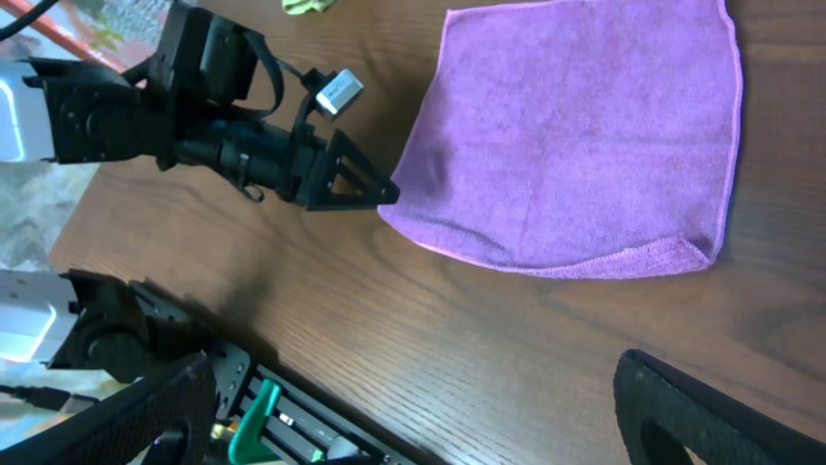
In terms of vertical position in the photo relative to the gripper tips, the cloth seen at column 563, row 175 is further up.
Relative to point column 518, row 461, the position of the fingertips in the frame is higher.
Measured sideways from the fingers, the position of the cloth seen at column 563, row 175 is 5.3 inches to the right.
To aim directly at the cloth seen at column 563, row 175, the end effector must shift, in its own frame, down.
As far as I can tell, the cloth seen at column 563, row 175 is 14.5 inches from the camera.
